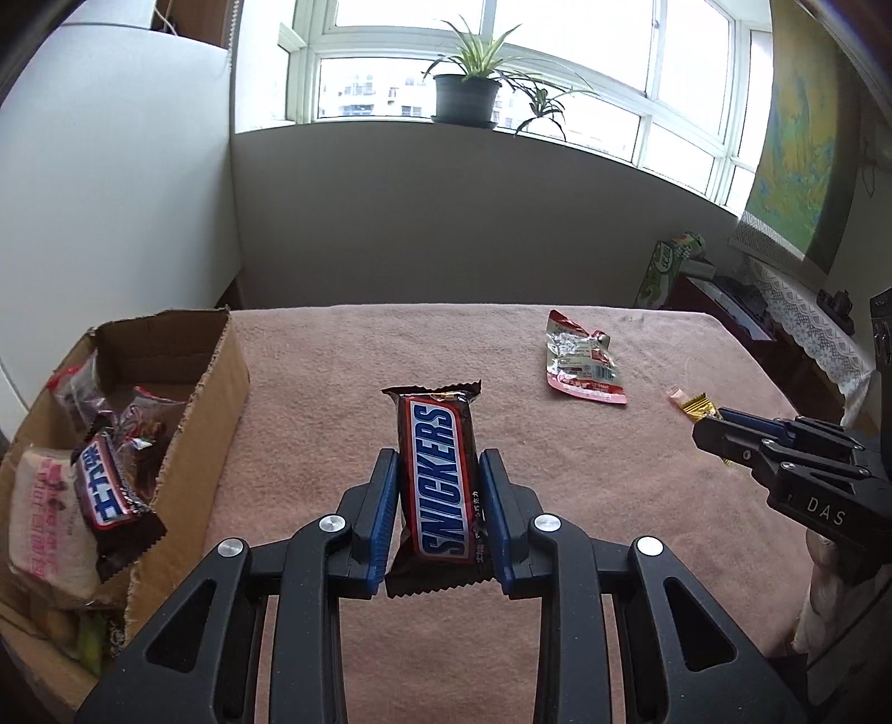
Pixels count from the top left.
Query: Looking from the cardboard box located at (x=181, y=355) in the image, is the blue-and-white label located at (x=438, y=476) up or down?
Result: down
Query: Imagine the robot picked up the blue-and-white label located at (x=438, y=476) and placed it at the cardboard box located at (x=181, y=355). Would it have moved the object closer to the camera or farther from the camera?
Result: farther
Query: in this photo, which way does the cardboard box located at (x=181, y=355) have to slide to end up at the blue-and-white label located at (x=438, y=476): right or left?
Result: right
